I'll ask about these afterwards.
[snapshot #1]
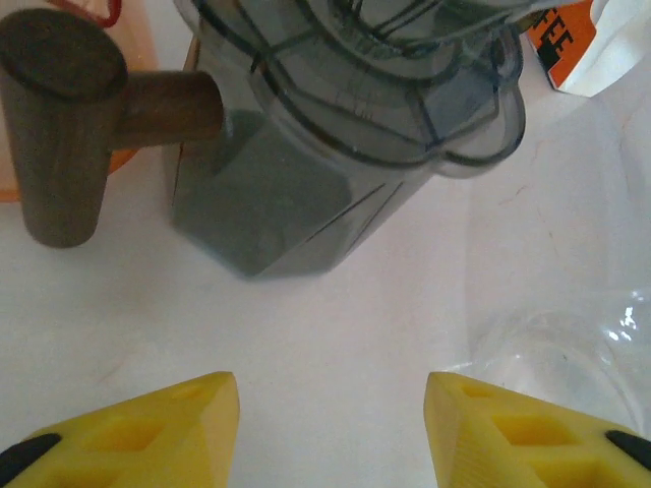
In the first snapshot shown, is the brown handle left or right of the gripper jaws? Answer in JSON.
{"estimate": "left"}
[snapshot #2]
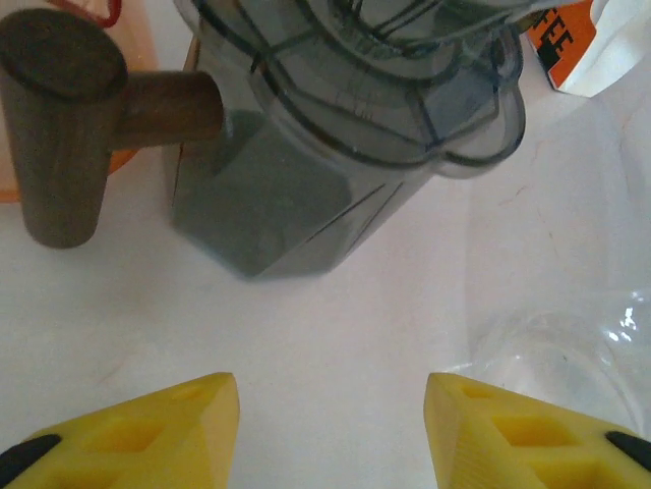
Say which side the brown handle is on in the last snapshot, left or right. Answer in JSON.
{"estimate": "left"}
